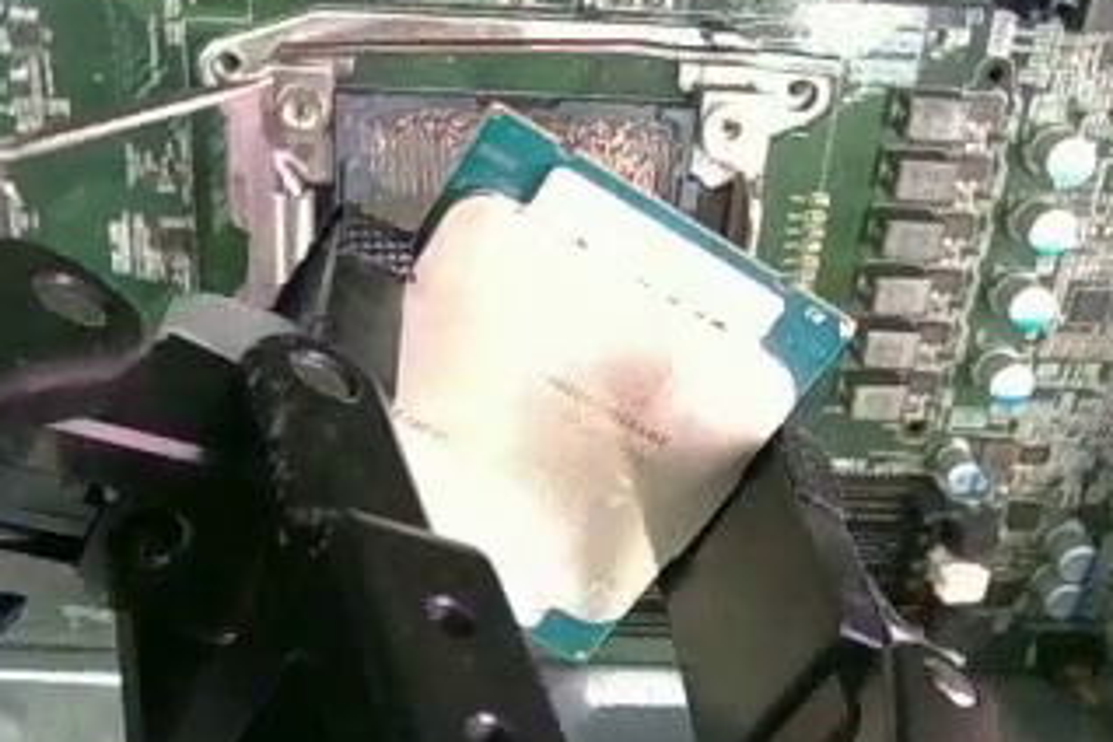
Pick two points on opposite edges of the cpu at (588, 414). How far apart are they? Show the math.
Real span ≈ 4.2 cm
Edges: (402, 296), (724, 501)
Span in pixels = sqrt((724 - 402)^2 + (501 - 296)^2) = 382 px
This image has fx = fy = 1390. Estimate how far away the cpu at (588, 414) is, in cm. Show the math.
Depth = focal length * real span / span in pixels = 1390 * 4.2 / 382 = 15.3 cm
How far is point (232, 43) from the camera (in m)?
0.226
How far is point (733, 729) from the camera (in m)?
0.140
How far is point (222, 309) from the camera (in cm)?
12.9
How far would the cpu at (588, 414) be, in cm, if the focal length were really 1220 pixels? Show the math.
Depth = focal length * real span / span in pixels = 1220 * 4.2 / 382 = 13.4 cm
